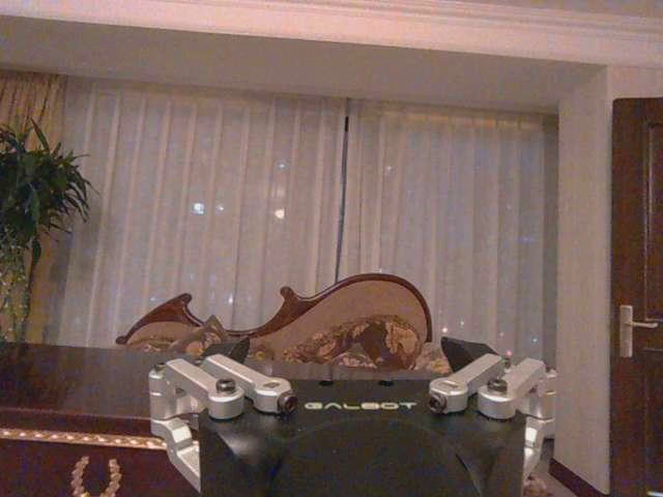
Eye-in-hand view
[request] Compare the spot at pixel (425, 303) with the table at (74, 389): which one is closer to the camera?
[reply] the table at (74, 389)
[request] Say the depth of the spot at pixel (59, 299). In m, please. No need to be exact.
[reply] 2.85m
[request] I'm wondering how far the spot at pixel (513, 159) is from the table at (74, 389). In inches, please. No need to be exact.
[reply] 125in
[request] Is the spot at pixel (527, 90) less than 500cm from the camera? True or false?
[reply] true
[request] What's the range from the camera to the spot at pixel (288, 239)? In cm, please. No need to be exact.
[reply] 294cm
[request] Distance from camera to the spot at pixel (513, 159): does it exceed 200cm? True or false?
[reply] true
